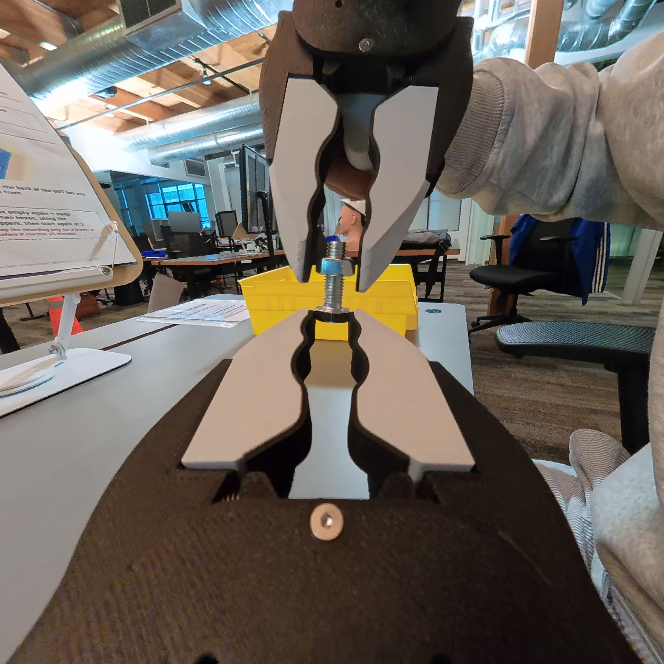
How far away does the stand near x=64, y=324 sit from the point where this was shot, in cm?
About 41.6 cm.
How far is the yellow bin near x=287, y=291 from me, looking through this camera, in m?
I'd estimate 0.447 m.
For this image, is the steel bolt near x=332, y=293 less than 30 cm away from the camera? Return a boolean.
true
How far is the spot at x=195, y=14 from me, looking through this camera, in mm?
2251 mm, roughly.
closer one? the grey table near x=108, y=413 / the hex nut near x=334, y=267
It looks like the hex nut is nearer.
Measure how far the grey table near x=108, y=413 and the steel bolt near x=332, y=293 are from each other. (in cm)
Just about 32.2 cm.
